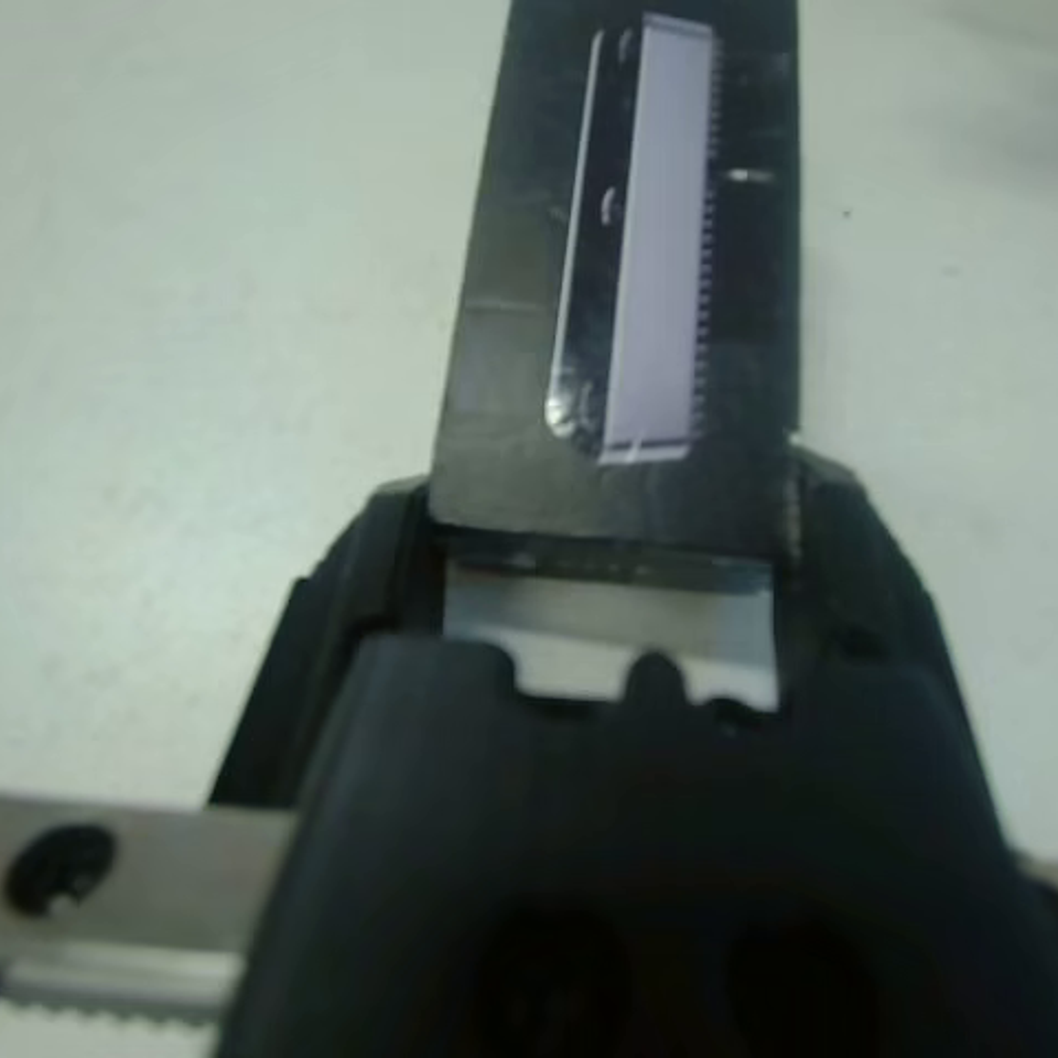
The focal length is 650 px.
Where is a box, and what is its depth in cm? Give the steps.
Position in the image: (620, 413)
Opposite edges: (463, 284), (796, 295)
Span in pixels = √((796 − 463)² + (295 − 284)²) = 333 px
Real span ≈ 5.3 cm
Depth = focal length × real span / span in pixels = 650 × 5.3 / 333 = 10.3 cm
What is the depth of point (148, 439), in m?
0.119
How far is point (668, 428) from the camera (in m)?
0.096
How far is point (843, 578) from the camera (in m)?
0.080
